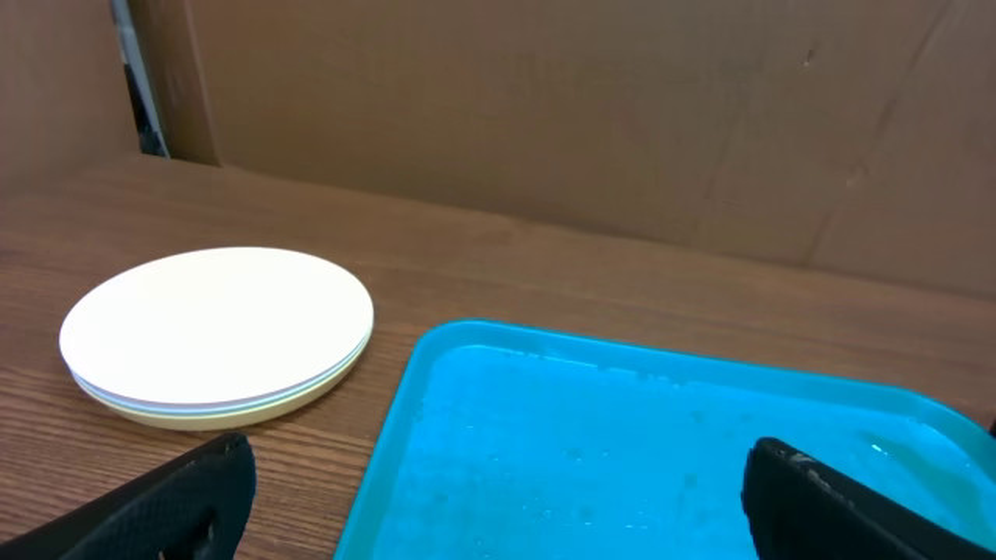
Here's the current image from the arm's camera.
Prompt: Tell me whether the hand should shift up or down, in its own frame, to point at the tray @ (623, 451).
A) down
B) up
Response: A

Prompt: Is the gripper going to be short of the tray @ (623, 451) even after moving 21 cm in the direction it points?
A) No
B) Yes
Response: A

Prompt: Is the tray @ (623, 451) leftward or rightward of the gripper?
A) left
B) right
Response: B

